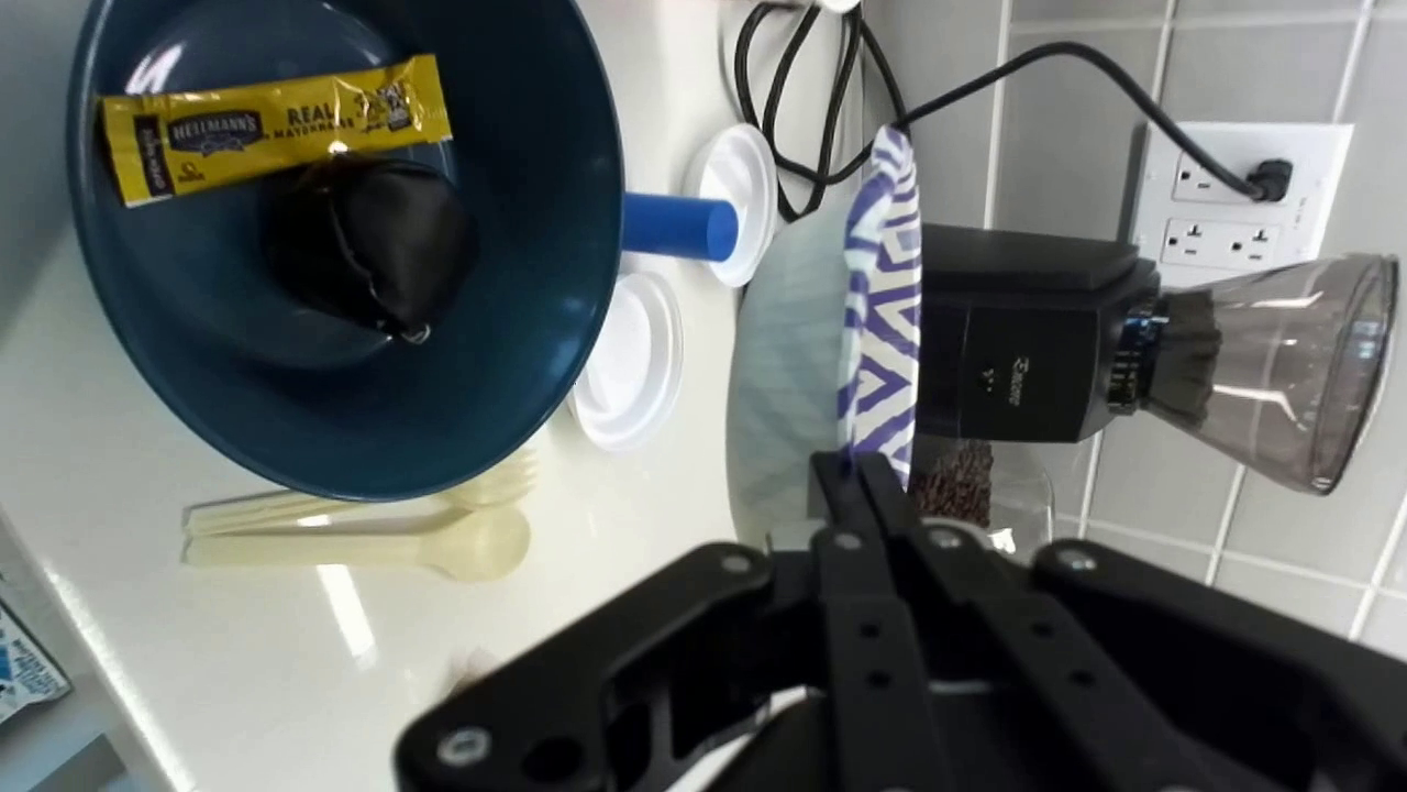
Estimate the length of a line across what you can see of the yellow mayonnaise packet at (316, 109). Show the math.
True span ≈ 10.4 cm
Edges: (109, 154), (439, 84)
Span in the image = √((439 - 109)² + (154 - 84)²) = 337 px
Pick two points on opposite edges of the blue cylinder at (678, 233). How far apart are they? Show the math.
True span ≈ 2.7 cm
Edges: (676, 257), (682, 197)
Span in the image = √((682 - 676)² + (257 - 197)²) = 60 px
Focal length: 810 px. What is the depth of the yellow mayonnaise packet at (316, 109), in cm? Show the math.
Depth = focal length × true span / span in the image = 810 × 10.4 / 337 = 25.0 cm
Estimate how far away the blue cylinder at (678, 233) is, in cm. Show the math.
Depth = focal length × true span / span in the image = 810 × 2.7 / 60 = 36.5 cm
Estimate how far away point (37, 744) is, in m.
0.321
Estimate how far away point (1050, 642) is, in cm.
9.5
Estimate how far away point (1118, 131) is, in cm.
56.9
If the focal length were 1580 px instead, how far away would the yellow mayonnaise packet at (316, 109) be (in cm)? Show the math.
Depth = focal length × true span / span in the image = 1580 × 10.4 / 337 = 48.8 cm
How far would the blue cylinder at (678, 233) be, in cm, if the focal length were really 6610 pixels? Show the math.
Depth = focal length × true span / span in the image = 6610 × 2.7 / 60 = 297.4 cm
